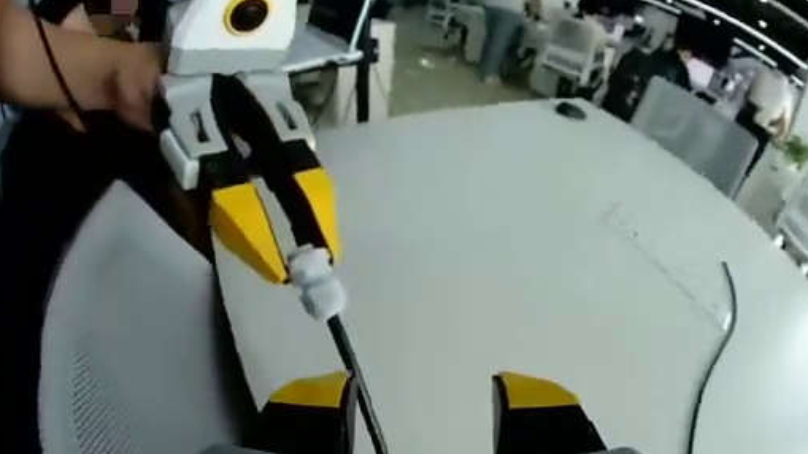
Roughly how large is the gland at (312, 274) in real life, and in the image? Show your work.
Actual span: about 3.3 cm
Edges: (301, 248), (331, 318)
Span in the image = sqrt((331 - 301)^2 + (318 - 248)^2) = 76 px
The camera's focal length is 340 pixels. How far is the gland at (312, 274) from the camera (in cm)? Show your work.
Distance from the camera = focal length * actual span / span in the image = 340 * 3.3 / 76 = 14.8 cm
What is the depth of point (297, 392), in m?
0.084
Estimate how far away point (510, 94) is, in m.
3.319
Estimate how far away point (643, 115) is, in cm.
91.6
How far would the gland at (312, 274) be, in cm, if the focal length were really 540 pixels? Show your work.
Distance from the camera = focal length * actual span / span in the image = 540 * 3.3 / 76 = 23.4 cm
